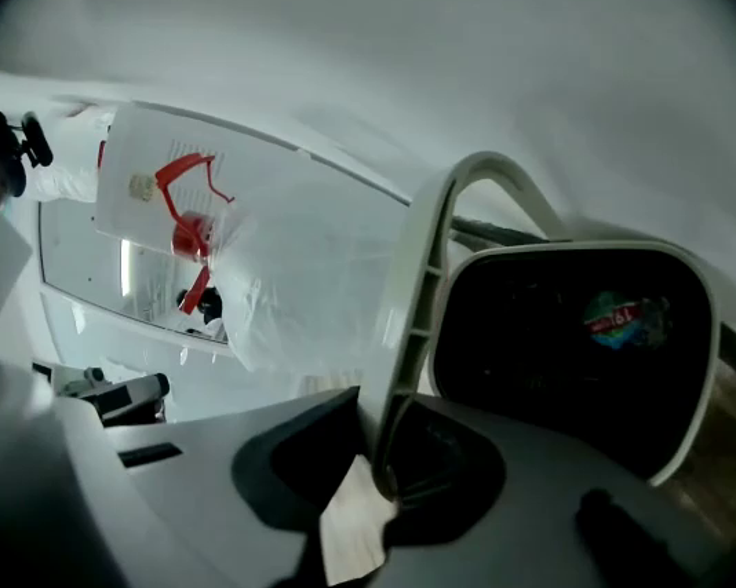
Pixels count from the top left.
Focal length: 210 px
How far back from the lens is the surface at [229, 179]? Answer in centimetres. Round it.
33
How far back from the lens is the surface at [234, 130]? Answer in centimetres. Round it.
29
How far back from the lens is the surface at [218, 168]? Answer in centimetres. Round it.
32
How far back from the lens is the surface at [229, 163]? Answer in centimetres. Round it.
32
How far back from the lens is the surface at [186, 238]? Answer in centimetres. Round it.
20
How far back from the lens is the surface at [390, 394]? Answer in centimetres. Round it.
8
